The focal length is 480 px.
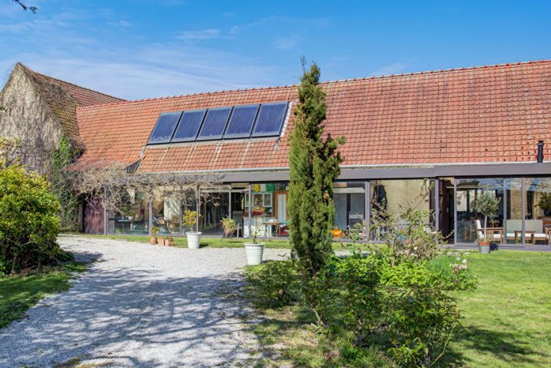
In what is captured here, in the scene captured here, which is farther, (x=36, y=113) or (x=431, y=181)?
(x=36, y=113)

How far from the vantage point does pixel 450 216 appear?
56.9 feet

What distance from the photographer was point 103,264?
40.3 ft

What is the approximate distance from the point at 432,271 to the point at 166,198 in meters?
13.9

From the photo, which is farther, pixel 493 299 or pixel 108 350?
pixel 493 299

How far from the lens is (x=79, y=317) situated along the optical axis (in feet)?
23.4

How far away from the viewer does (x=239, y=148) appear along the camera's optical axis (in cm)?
2085

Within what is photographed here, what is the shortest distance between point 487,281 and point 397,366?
5.67 metres

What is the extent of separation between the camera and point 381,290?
298 inches

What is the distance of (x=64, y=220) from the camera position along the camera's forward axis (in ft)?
70.2

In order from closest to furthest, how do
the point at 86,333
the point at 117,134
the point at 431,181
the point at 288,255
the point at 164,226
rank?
the point at 86,333
the point at 288,255
the point at 431,181
the point at 164,226
the point at 117,134

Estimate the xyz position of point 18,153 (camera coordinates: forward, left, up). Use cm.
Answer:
(2317, 1263, 149)

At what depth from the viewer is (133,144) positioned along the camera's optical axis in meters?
23.2

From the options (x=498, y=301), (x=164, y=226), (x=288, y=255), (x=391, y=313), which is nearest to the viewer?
(x=391, y=313)

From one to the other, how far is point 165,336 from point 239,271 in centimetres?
518

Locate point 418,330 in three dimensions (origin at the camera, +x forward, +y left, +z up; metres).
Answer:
(4.46, -1.34, -1.37)

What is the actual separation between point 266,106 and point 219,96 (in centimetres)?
325

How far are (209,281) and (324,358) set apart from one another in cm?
504

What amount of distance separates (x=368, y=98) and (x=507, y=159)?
678 centimetres

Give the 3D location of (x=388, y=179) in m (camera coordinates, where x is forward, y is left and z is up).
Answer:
(17.76, -4.18, 0.15)

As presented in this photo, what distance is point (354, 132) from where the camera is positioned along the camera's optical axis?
2013cm

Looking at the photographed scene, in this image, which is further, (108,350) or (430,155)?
(430,155)

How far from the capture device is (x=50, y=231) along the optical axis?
37.6ft
